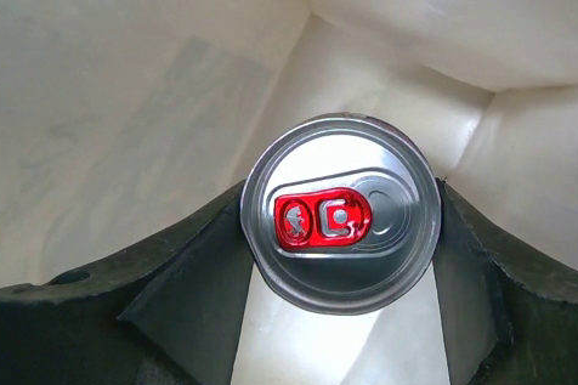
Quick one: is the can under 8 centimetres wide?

Yep.

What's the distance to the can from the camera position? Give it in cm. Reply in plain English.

As far as I can tell, the can is 12.2 centimetres from the camera.

